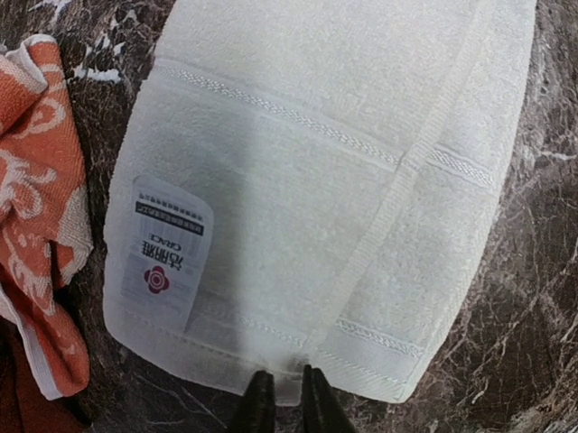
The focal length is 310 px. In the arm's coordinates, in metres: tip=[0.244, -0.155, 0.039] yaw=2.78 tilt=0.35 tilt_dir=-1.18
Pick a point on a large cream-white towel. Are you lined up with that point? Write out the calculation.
Large cream-white towel: pixel (341, 130)
Going straight down, the gripper lands at: (300, 350)
Error right in the picture: about 0.014 m
Error up in the picture: about 0.080 m
Picture right, in the arm's axes = (cos(yaw), sin(yaw)) = (cos(2.78), sin(2.78)) = (-0.935, 0.354)
Picture up, in the arm's axes = (-sin(yaw), cos(yaw)) = (-0.354, -0.935)
Move = error right * picture right + error up * picture up = 0.014 * (-0.935, 0.354) + 0.080 * (-0.354, -0.935) = (-0.041, -0.070) m
Target = tip + move = (0.244, -0.155) + (-0.041, -0.070) = (0.203, -0.225) m
Distance to move = sqrt((-0.041)^2 + (-0.070)^2) = 0.081 m
Lined up (within 0.02 m)? 0.081 >= 0.02, so no
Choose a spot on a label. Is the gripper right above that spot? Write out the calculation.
Label: pixel (172, 227)
Going straight down, the gripper lands at: (300, 350)
Error right in the picture: about -0.044 m
Error up in the picture: about 0.049 m
Picture right, in the arm's axes = (cos(yaw), sin(yaw)) = (cos(2.78), sin(2.78)) = (-0.935, 0.354)
Picture up, in the arm's axes = (-sin(yaw), cos(yaw)) = (-0.354, -0.935)
Move = error right * picture right + error up * picture up = -0.044 * (-0.935, 0.354) + 0.049 * (-0.354, -0.935) = (0.024, -0.061) m
Target = tip + move = (0.244, -0.155) + (0.024, -0.061) = (0.268, -0.216) m
Distance to move = sqrt(0.024^2 + (-0.061)^2) = 0.066 m
Lined up (within 0.02 m)? 0.066 >= 0.02, so no
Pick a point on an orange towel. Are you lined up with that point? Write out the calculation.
Orange towel: pixel (45, 230)
Going straight down, the gripper lands at: (300, 350)
Error right in the picture: about -0.109 m
Error up in the picture: about 0.048 m
Picture right, in the arm's axes = (cos(yaw), sin(yaw)) = (cos(2.78), sin(2.78)) = (-0.935, 0.354)
Picture up, in the arm's axes = (-sin(yaw), cos(yaw)) = (-0.354, -0.935)
Move = error right * picture right + error up * picture up = -0.109 * (-0.935, 0.354) + 0.048 * (-0.354, -0.935) = (0.085, -0.083) m
Target = tip + move = (0.244, -0.155) + (0.085, -0.083) = (0.329, -0.238) m
Distance to move = sqrt(0.085^2 + (-0.083)^2) = 0.119 m
Lined up (within 0.02 m)? 0.119 >= 0.02, so no
